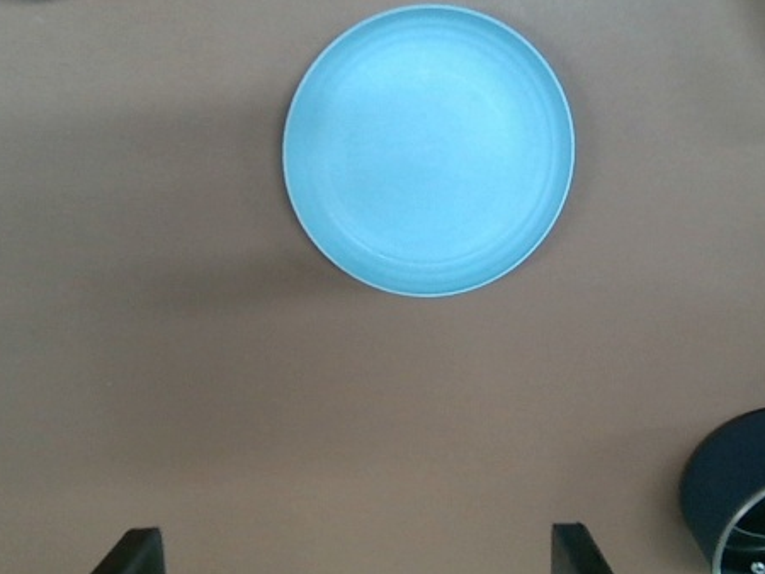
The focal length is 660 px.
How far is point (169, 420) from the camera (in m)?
0.556
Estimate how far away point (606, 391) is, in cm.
54.7
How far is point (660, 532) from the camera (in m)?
0.602
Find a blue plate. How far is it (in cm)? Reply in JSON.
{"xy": [429, 146], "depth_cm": 47.2}
